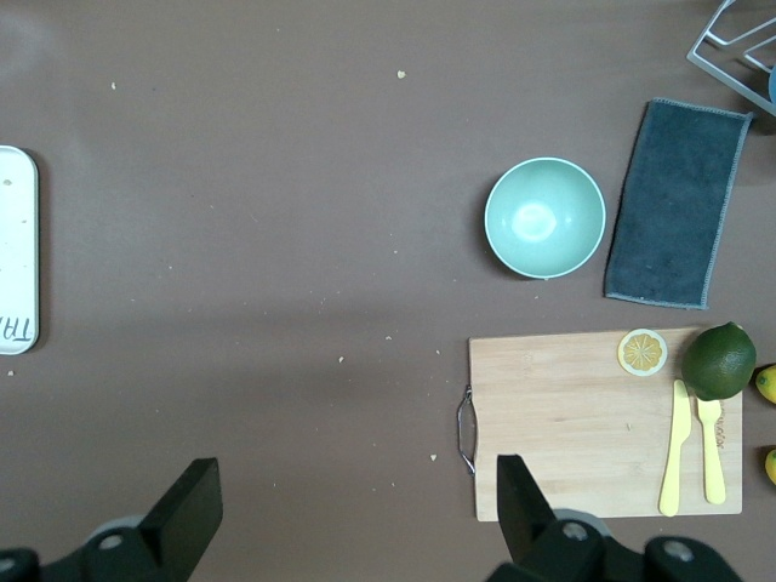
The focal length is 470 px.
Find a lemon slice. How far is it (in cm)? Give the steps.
Position in the image: (643, 351)
Edges: (625, 335), (659, 368)
Size in the image = √((659 - 625)² + (368 - 335)²) = 47 px
Real size ≈ 5.8 cm
Distance = focal length · real size / size in the image = 470 · 5.8 / 47 = 58.0 cm
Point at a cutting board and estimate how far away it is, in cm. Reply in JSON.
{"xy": [555, 403], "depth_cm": 57.4}
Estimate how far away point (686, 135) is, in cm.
55.0
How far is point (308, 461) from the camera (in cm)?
60.9
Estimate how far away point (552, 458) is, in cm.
58.0
